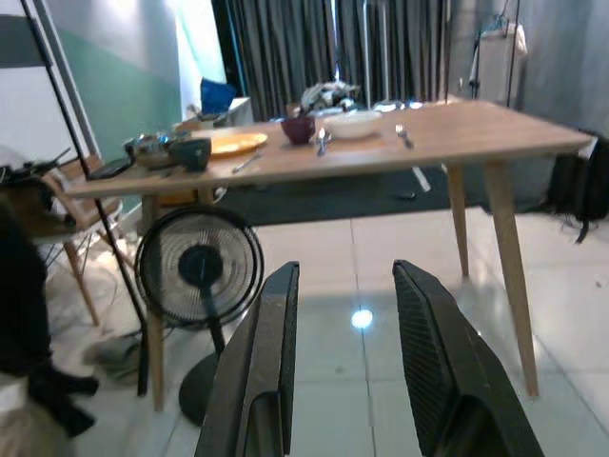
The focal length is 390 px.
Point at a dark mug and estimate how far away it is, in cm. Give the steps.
Position in the image: (194, 151)
Edges: (169, 155), (209, 155)
Size in the image = 209 - 169 = 40 px
True size ≈ 8.7 cm
Distance from the camera = focal length × true size / size in the image = 390 × 8.7 / 40 = 84.8 cm
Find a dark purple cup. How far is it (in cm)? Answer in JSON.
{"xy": [298, 129], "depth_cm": 92.5}
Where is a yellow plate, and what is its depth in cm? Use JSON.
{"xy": [230, 144], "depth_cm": 99.1}
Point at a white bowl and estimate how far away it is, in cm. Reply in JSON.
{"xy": [354, 123], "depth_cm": 90.1}
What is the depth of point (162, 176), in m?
0.84
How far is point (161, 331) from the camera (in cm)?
106.0
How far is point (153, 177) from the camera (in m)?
0.85
